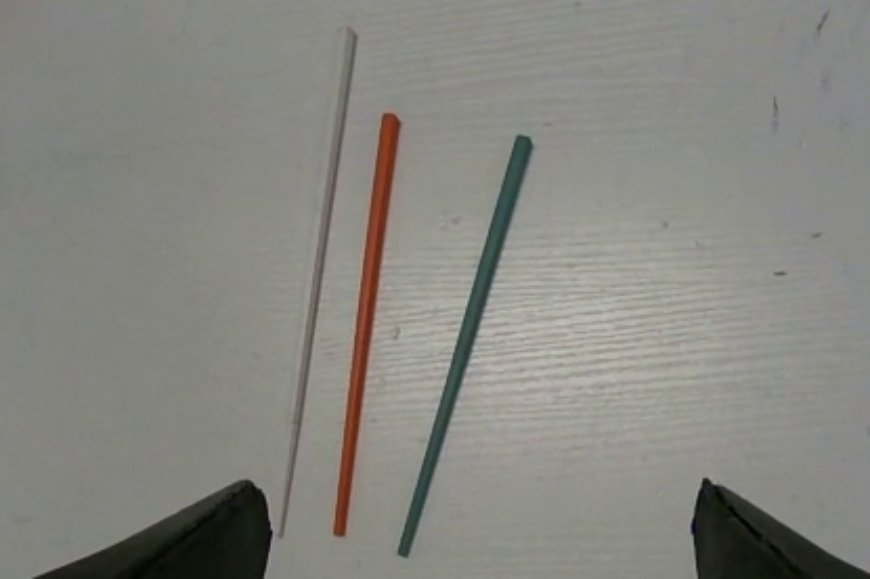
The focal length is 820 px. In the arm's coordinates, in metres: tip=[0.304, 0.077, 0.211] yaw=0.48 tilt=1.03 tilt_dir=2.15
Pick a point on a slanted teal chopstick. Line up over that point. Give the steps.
Slanted teal chopstick: at (520, 156)
Spot straight below the gripper: (579, 511)
Error right in the image ≈ -0.024 m
Error up in the image ≈ 0.152 m
Image right, in the arm's axes = (cos(yaw), sin(yaw)) = (cos(0.48), sin(0.48)) = (0.887, 0.462)
Image up, in the arm's axes = (-sin(yaw), cos(yaw)) = (-0.462, 0.887)
Move = error right × image right + error up × image up = -0.024 × (0.887, 0.462) + 0.152 × (-0.462, 0.887) = (-0.092, 0.124) m
New position = tip + move = (0.304, 0.077) + (-0.092, 0.124) = (0.212, 0.201) m
Length of the move = √((-0.092)² + 0.124²) = 0.154 m
Lined up before moving (within 0.02 m)? 0.154 ≥ 0.02, so no
